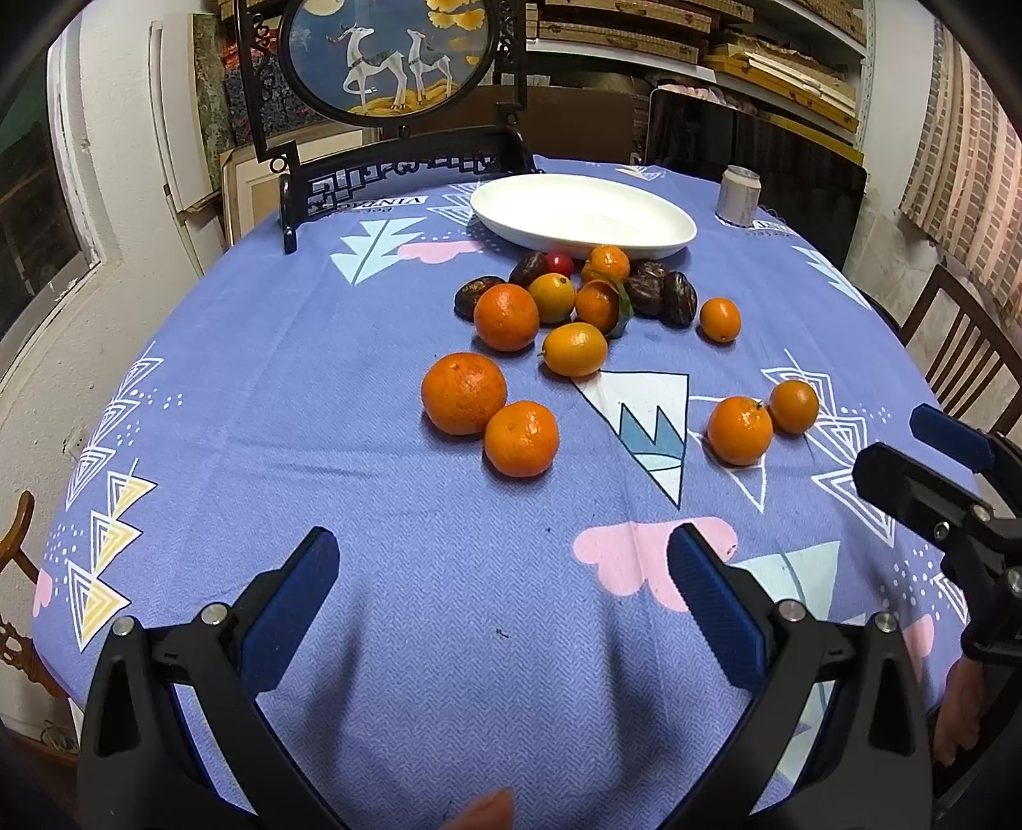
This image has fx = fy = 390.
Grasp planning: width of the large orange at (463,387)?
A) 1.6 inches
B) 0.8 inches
A
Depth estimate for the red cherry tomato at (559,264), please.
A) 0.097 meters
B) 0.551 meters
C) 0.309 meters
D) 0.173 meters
C
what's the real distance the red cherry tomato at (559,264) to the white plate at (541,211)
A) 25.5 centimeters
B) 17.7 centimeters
B
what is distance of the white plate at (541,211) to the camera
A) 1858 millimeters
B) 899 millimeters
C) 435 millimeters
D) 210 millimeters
C
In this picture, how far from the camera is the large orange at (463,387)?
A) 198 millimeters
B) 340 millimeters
A
